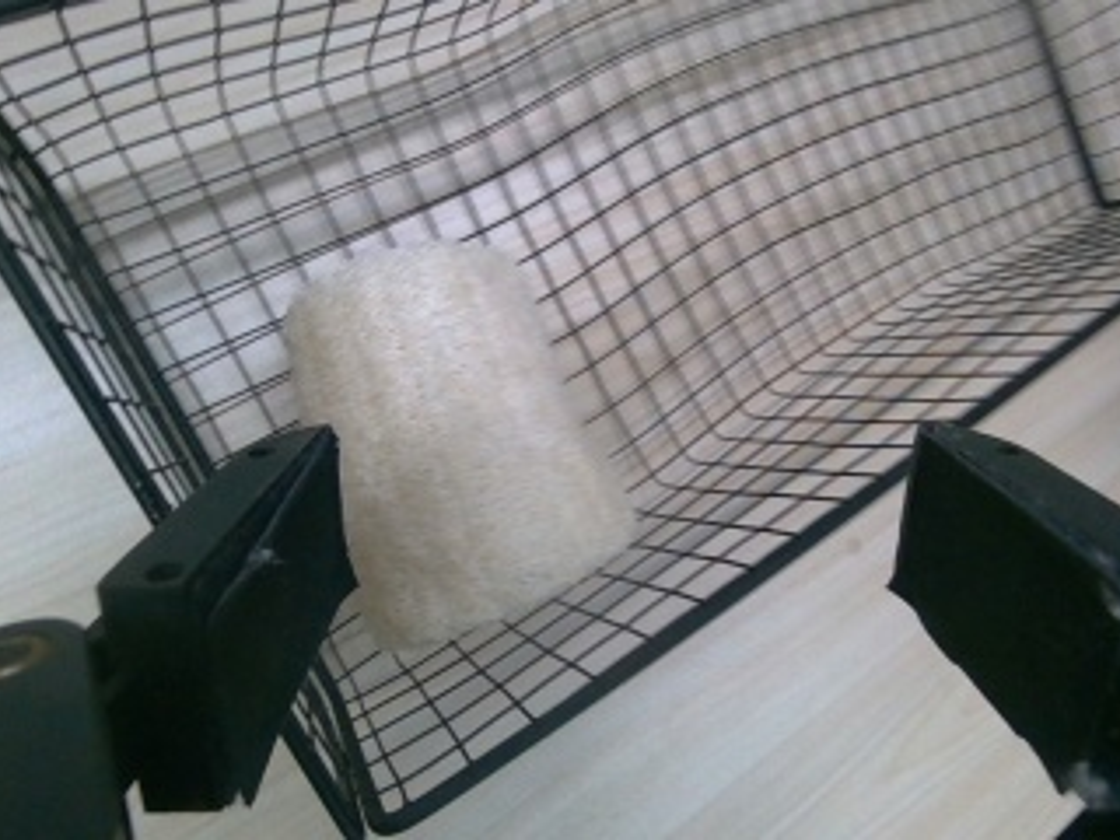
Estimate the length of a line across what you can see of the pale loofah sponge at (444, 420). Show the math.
Real size ~ 7.5 cm
Opposite edges: (381, 252), (515, 609)
Apparent size = sqrt((515 - 381)**2 + (609 - 252)**2) = 381 px
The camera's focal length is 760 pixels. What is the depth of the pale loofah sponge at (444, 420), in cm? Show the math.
Distance = focal length * real size / apparent size = 760 * 7.5 / 381 = 15.0 cm
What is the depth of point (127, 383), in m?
0.182
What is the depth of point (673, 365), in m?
0.239
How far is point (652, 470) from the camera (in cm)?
23.5
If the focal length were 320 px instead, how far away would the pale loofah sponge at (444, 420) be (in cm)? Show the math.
Distance = focal length * real size / apparent size = 320 * 7.5 / 381 = 6.3 cm
